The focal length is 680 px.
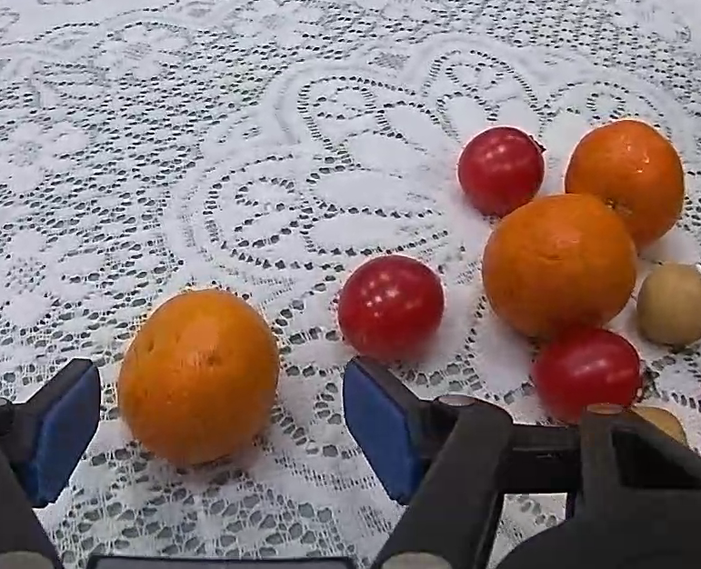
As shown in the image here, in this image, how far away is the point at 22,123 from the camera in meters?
0.279

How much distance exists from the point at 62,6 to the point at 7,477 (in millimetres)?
369

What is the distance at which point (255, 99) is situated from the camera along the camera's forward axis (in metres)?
0.290

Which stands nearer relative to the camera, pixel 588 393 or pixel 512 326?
pixel 588 393

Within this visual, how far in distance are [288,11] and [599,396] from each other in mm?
269

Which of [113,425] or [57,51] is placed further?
[57,51]

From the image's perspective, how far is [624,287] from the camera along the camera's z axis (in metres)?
0.186

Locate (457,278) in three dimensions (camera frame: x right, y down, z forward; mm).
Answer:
(36, -2, 223)

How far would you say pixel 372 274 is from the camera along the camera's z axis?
193mm

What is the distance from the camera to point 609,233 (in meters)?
0.183

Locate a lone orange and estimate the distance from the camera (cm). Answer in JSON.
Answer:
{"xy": [199, 377], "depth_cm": 15.5}

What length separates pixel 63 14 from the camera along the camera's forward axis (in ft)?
1.159

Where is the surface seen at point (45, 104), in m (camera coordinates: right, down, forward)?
(-0.142, -0.084, 0.288)

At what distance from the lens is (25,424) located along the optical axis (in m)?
0.102

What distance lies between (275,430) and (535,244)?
0.287 feet

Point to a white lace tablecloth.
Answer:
[35, 168]

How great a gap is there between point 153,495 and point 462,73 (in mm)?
232

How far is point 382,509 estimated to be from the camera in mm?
171

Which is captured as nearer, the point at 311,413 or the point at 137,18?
the point at 311,413
